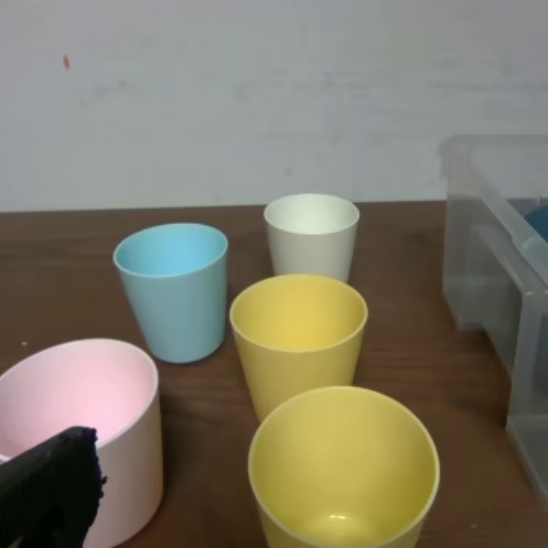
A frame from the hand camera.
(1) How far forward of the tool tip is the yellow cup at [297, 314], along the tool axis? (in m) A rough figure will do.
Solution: Roughly 0.20 m.
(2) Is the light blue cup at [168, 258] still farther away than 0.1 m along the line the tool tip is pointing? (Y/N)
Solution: Y
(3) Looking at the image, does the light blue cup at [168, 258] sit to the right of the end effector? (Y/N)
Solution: N
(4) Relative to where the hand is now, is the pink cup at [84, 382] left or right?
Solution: I'm going with left.
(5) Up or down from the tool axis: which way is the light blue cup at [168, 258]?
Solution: In the gripper's own frame, pointing straight at the light blue cup at [168, 258] requires the gripper to move down.
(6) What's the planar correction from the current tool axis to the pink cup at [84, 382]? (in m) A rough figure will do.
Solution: To line the gripper up with the pink cup at [84, 382] in its own frame, it should move 0.13 m left and 0.09 m down.
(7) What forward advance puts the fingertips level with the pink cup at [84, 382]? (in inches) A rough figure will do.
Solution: Roughly 5 in ahead of the tips.
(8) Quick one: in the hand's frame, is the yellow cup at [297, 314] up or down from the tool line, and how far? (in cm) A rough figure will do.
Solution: The up/down move of the end effector in its own frame that lines it up with the yellow cup at [297, 314] is 9 cm down.
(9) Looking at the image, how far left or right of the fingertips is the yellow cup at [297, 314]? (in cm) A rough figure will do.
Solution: 2 cm left to line up with the yellow cup at [297, 314].
